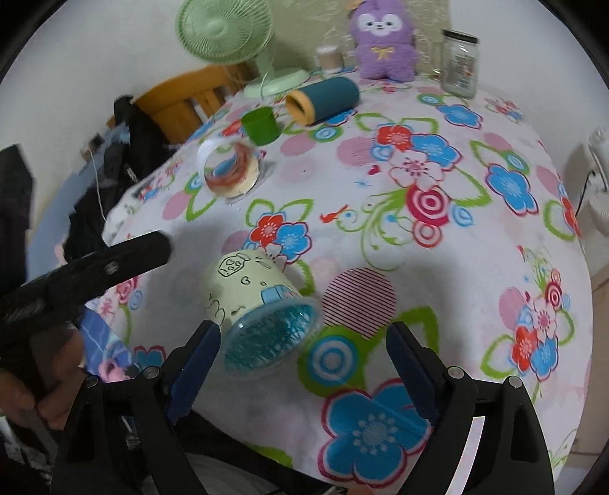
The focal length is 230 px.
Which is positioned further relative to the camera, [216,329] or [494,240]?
[494,240]

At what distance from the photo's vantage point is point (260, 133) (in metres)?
0.306

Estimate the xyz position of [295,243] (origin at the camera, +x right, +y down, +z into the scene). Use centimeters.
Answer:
(-0.7, -1.6, 22.2)

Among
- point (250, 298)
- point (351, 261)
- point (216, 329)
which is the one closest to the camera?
point (216, 329)

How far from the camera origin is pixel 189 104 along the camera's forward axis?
673 mm

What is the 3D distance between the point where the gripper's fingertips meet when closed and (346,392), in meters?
0.069

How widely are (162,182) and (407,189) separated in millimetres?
407

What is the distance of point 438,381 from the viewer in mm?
65

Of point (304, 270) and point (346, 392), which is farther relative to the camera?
point (304, 270)

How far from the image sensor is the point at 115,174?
70.8cm

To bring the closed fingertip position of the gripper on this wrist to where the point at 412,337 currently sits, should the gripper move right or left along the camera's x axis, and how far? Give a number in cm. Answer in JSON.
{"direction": "right", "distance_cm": 4.8}

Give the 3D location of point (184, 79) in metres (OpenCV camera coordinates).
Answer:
(-0.402, -0.614, 0.541)

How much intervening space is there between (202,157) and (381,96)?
32.7 cm

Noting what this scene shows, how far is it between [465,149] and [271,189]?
26.2 centimetres

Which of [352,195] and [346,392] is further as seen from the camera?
[352,195]

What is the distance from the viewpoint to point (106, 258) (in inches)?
3.24

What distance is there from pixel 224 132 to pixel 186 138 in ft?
2.070

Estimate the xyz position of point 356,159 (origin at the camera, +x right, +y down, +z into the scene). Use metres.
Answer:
(0.064, -0.121, 0.258)

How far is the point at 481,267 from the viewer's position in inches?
6.36

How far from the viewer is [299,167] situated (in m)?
0.274

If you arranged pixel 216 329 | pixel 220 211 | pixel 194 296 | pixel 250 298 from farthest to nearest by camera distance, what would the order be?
pixel 220 211 > pixel 194 296 > pixel 250 298 > pixel 216 329

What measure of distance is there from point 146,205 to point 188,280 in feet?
0.740

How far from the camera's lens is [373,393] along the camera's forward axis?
0.470 feet

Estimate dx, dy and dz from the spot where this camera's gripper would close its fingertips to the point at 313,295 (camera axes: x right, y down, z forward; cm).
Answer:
(0.7, -0.7, 6.3)

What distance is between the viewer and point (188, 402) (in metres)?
0.070

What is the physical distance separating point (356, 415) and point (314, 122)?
1.206 feet

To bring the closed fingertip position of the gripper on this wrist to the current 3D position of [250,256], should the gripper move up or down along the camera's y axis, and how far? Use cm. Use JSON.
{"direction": "up", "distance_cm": 3.9}
